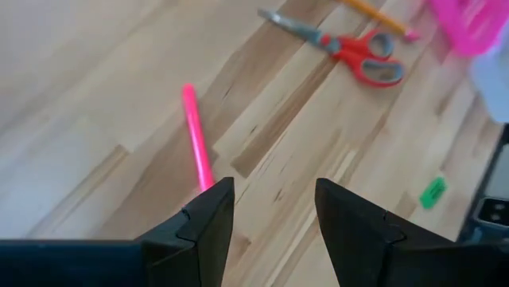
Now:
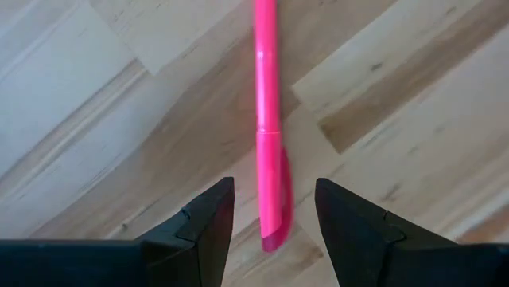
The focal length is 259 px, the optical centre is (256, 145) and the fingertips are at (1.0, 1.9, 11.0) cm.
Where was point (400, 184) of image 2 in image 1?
[282, 188]
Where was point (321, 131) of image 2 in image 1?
[233, 167]
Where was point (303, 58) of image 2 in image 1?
[216, 130]
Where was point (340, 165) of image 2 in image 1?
[247, 185]
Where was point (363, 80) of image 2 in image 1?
[249, 137]
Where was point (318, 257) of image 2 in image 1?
[248, 246]
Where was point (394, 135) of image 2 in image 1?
[271, 162]
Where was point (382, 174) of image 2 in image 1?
[271, 185]
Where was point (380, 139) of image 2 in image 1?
[264, 166]
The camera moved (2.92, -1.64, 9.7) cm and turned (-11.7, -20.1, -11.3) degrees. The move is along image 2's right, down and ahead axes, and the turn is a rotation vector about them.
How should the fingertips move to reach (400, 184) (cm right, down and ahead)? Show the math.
Same point in image 1: (282, 188)
Lens distortion: small
With the camera's turn undone = (282, 188) rotated by (11.7, 20.1, 11.3) degrees = (375, 150)
Disparity in y = 150 - 184 = -34 px
Pixels from centre = 150 - 145 = 5 px
Depth = (focal length * move down - pixels from centre * move ahead) / disparity = (259 * (-1.64) - 5 * 9.7) / (-34) = (-424.76 - 48.5) / (-34) = -473.26 / (-34) = 13.9 cm
Right of the camera = (x - centre x) * depth / focal length = (400 - 256) * 13.9 / 259 = 7.7 cm
Down from the camera = (y - centre y) * depth / focal length = (184 - 145) * 13.9 / 259 = 2.1 cm
Offset = (right, down, depth) - fingertips = (7.7, 2.1, 13.9) - (1.0, 1.9, 11.0) = (6.7, 0.2, 2.9) cm
Between the fingers? no
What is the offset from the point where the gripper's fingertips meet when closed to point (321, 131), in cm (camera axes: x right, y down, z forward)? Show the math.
Same point in image 1: (233, 167)
Lens distortion: small
With the camera's turn undone = (233, 167) rotated by (11.7, 20.1, 11.3) degrees = (327, 118)
Disparity in y = 118 - 131 = -13 px
Pixels from centre = 118 - 145 = -27 px
Depth = (focal length * move down - pixels from centre * move ahead) / disparity = (259 * (-1.64) - (-27) * 9.7) / (-13) = (-424.76 - (-261.9)) / (-13) = -162.86 / (-13) = 12.5 cm
Right of the camera = (x - centre x) * depth / focal length = (321 - 256) * 12.5 / 259 = 3.1 cm
Down from the camera = (y - centre y) * depth / focal length = (131 - 145) * 12.5 / 259 = -0.7 cm
Offset = (right, down, depth) - fingertips = (3.1, -0.7, 12.5) - (1.0, 1.9, 11.0) = (2.1, -2.6, 1.5) cm
Between the fingers? no
